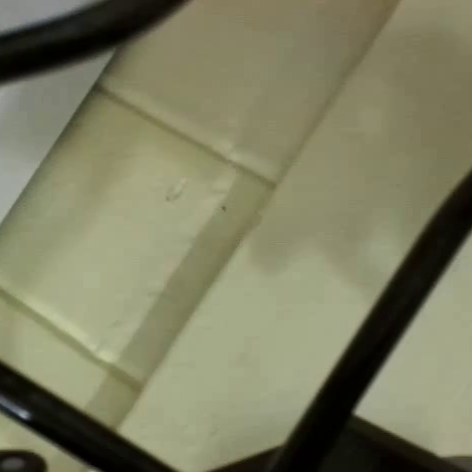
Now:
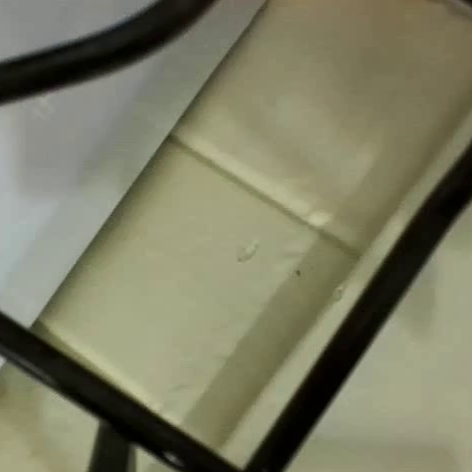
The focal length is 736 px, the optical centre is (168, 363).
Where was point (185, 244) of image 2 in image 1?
[114, 188]
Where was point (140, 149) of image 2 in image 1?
[65, 94]
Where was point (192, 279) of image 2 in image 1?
[122, 221]
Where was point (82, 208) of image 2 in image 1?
[11, 151]
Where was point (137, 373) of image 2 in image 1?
[73, 313]
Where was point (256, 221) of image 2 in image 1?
[181, 162]
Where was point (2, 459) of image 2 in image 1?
out of view
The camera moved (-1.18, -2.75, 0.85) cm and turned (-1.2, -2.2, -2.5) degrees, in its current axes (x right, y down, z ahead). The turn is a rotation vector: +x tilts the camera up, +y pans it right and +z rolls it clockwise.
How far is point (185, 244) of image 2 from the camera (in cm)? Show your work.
Match in image 1: (114, 188)
Lens distortion: small
Corrected for the turn = (114, 188) rotated by (1.2, 2.2, 2.5) degrees = (150, 170)
Parallax in y = 170 - 244 = -74 px
Pixels from centre = 170 - 363 = -193 px
Depth = (focal length × move down - pixels from centre × move ahead) / parallax = (736 × (-2.75) - (-193) × 0.85) / (-74) = (-2024 - (-164.05)) / (-74) = -1859.95 / (-74) = 25.1 cm
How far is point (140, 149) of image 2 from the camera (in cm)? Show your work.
Match in image 1: (65, 94)
Lens distortion: small
Corrected for the turn = (65, 94) rotated by (1.2, 2.2, 2.5) degrees = (105, 74)
Parallax in y = 74 - 149 = -75 px
Pixels from centre = 74 - 363 = -289 px
Depth = (focal length × move down - pixels from centre × move ahead) / parallax = (736 × (-2.75) - (-289) × 0.85) / (-75) = (-2024 - (-245.65)) / (-75) = -1778.35 / (-75) = 23.7 cm
